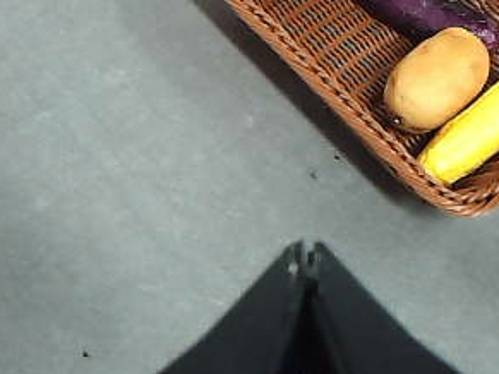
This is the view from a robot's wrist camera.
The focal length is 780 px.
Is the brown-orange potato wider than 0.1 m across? no
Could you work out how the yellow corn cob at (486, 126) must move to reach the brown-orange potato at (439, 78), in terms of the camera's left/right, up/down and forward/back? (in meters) left: 0.031 m, up: 0.034 m and forward: 0.009 m
